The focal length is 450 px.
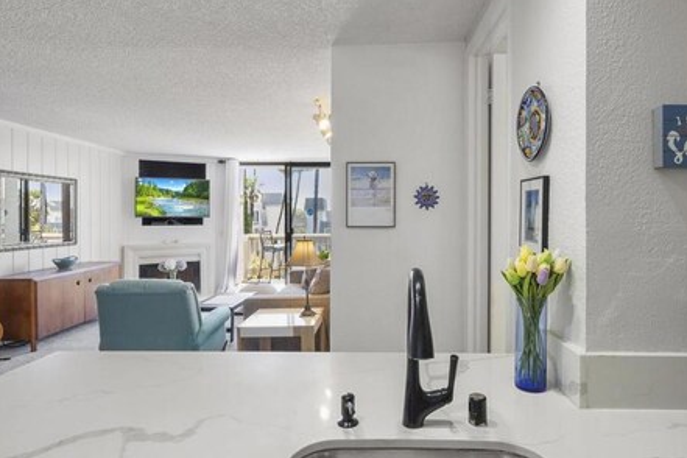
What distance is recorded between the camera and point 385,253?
2486 millimetres

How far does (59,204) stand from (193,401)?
18.0 feet

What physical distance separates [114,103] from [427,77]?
2.77 m

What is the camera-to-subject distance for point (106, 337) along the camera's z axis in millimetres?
3120

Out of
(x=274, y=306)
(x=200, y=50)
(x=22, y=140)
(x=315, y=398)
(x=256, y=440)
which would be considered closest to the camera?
(x=256, y=440)

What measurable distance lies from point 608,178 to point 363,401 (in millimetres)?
760

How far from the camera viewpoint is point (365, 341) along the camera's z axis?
2497 mm

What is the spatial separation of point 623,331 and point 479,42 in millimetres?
1569

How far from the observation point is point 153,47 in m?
2.53

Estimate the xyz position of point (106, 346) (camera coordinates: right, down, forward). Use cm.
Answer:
(-159, 79, 315)

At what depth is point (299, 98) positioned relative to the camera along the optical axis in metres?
3.60

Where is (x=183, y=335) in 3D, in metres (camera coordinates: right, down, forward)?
(-1.07, 0.71, 3.09)

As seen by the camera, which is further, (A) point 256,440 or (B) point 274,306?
(B) point 274,306

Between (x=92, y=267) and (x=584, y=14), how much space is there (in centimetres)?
589

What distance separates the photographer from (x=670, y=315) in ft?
3.19

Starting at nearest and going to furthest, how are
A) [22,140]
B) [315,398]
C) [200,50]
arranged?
1. [315,398]
2. [200,50]
3. [22,140]

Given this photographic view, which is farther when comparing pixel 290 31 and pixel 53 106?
pixel 53 106

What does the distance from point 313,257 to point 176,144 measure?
3.41m

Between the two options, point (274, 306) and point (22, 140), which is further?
point (22, 140)

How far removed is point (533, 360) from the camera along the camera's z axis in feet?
3.46

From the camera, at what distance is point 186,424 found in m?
0.94

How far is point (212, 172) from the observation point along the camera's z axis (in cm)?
741

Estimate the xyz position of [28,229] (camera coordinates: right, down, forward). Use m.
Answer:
(-3.44, 0.00, 5.14)
